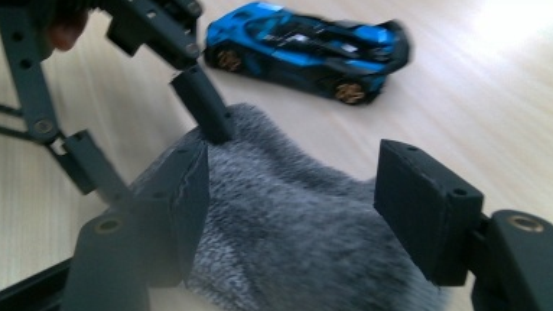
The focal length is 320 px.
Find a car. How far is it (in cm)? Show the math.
Pixel: (306, 39)
Edge pixels: (205, 38), (401, 67)
Size in the image = √((401 - 205)² + (67 - 38)²) = 198 px
Real size ≈ 13.9 cm
Distance = focal length · real size / size in the image = 320 · 13.9 / 198 = 22.5 cm
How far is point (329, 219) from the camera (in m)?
0.10
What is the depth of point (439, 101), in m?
0.23
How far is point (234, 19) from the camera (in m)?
0.24
